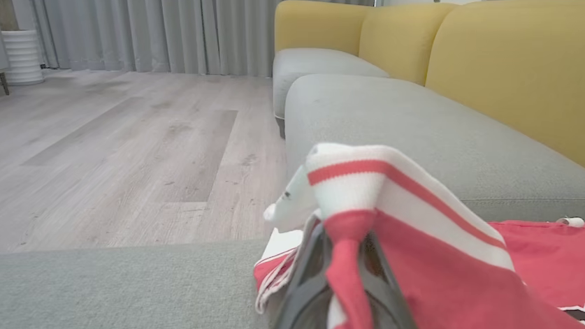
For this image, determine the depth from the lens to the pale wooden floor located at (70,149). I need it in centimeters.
153.2 centimeters

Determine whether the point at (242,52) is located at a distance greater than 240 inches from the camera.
Nope

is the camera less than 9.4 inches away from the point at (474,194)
Nope

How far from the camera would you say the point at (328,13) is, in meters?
2.510 meters

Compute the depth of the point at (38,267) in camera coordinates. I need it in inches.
11.5 inches

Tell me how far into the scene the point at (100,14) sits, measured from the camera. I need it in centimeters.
319.5 centimeters

